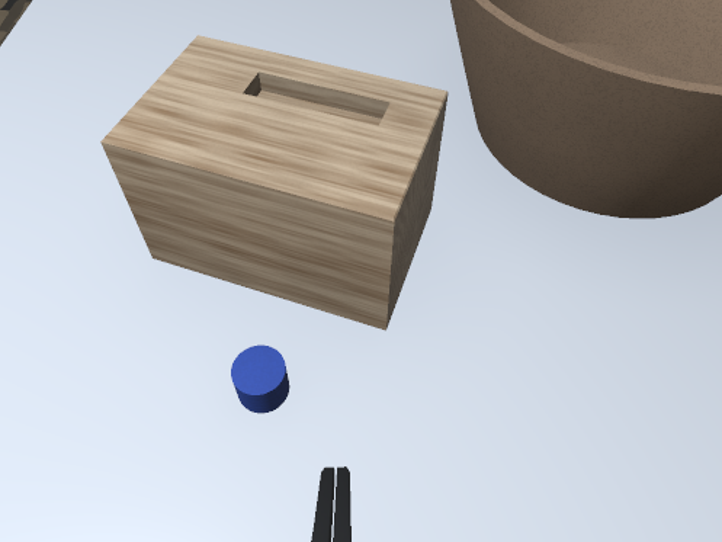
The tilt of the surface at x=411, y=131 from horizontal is 0 degrees.
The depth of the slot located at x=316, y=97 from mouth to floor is 0.7 cm.
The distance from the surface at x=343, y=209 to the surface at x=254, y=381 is 5.8 cm.
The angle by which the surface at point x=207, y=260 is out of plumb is 0 degrees.
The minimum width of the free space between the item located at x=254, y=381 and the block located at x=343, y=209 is 2.5 cm.
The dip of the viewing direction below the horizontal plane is 55 degrees.
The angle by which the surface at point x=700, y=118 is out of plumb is 16 degrees.
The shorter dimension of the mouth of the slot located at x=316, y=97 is 1.2 cm.
